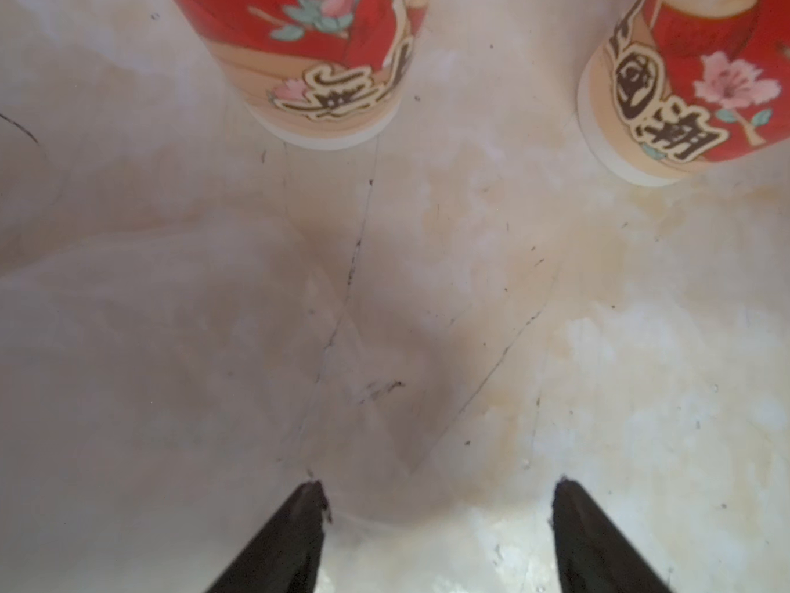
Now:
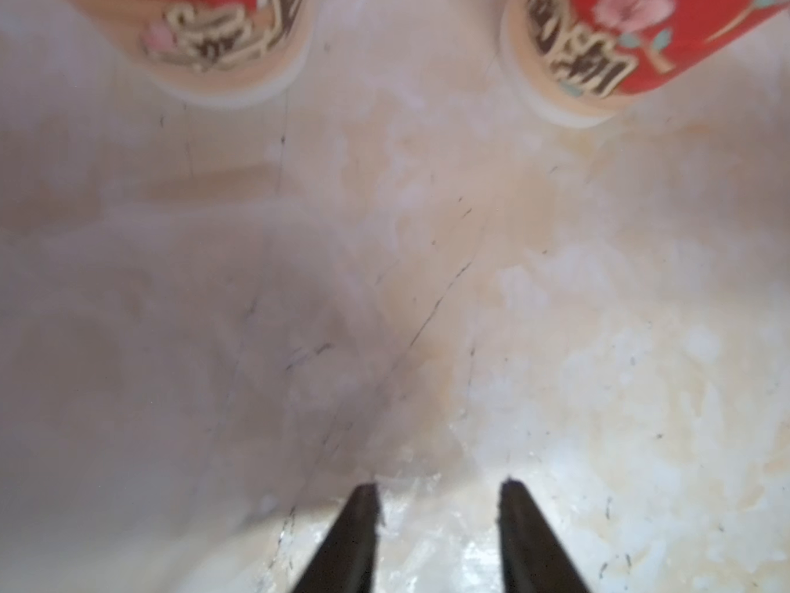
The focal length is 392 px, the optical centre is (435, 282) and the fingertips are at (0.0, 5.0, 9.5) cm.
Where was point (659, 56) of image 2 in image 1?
[754, 131]
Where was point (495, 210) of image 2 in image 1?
[567, 261]
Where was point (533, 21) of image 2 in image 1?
[621, 88]
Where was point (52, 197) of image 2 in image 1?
[157, 222]
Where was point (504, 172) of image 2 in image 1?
[576, 225]
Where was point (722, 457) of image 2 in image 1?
[789, 535]
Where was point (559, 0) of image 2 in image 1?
[655, 72]
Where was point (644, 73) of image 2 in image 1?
[733, 144]
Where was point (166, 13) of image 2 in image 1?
[307, 71]
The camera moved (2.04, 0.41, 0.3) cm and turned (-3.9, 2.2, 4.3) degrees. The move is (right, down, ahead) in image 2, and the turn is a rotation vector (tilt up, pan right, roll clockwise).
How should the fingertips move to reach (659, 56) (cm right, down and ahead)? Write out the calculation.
In image 1: (754, 131)
Lens distortion: small
Corrected for the turn = (754, 131) rotated by (3.9, -2.2, -4.3) degrees = (726, 81)
Disparity in x = 726 - 659 = 67 px
Pixels from centre = 726 - 435 = 291 px
Depth = (focal length · move right - pixels from centre · move ahead) / disparity = (392 · 2.04 - 291 · 0.3) / 67 = (799.68 - 87.3) / 67 = 712.38 / 67 = 10.6 cm
Right of the camera ≈ 6.1 cm
Down from the camera ≈ -5.8 cm
Offset = (right, down, depth) - fingertips = (6.1, -5.8, 10.6) - (0.0, 5.0, 9.5) = (6.1, -10.8, 1.1) cm
Is that point where the fingertips would close? no
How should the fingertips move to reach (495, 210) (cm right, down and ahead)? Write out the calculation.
In image 1: (567, 261)
Lens distortion: small
Corrected for the turn = (567, 261) rotated by (3.9, -2.2, -4.3) degrees = (548, 225)
Disparity in x = 548 - 495 = 53 px
Pixels from centre = 548 - 435 = 113 px
Depth = (focal length · move right - pixels from centre · move ahead) / disparity = (392 · 2.04 - 113 · 0.3) / 53 = (799.68 - 33.9) / 53 = 765.78 / 53 = 14.4 cm
Right of the camera ≈ 2.2 cm
Down from the camera ≈ -2.5 cm
Offset = (right, down, depth) - fingertips = (2.2, -2.5, 14.4) - (0.0, 5.0, 9.5) = (2.2, -7.5, 4.9) cm
Is that point where the fingertips would close? no
